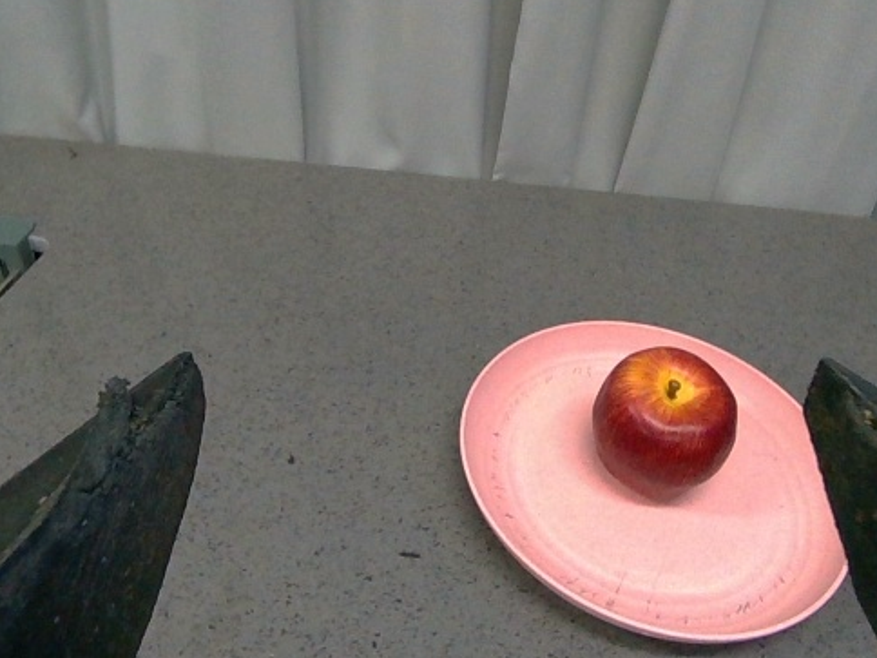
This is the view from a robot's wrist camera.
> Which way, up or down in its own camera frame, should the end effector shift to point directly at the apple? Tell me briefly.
Down from the camera's view.
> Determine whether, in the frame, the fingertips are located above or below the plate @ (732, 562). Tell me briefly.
In the frame, the fingertips are above the plate @ (732, 562).
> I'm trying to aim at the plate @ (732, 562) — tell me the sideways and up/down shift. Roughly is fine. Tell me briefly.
Roughly 0.15 m right and 0.28 m down.
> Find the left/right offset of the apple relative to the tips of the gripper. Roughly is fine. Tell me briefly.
0.12 m right, approximately.
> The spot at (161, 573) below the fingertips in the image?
Yes.
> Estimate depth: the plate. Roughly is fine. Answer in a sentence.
The plate sits about 0.39 m away.
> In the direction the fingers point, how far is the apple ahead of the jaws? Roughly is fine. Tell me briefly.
The apple: 0.22 m.
